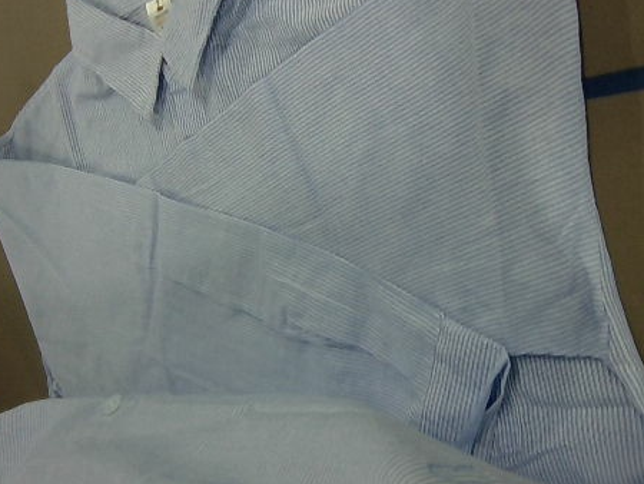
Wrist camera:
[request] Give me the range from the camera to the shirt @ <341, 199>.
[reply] 37.8 centimeters or so.
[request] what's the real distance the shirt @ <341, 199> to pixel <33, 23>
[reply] About 33.1 centimeters, straight-line.
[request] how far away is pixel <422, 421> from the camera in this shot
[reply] About 38.0 centimeters.
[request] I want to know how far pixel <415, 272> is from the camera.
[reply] Approximately 35.1 centimeters.
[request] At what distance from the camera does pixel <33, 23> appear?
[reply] Depth: 54.4 centimeters.
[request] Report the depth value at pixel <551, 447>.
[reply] That's 33.4 centimeters.
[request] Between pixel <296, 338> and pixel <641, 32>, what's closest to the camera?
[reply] Pixel <641, 32> is closer to the camera.
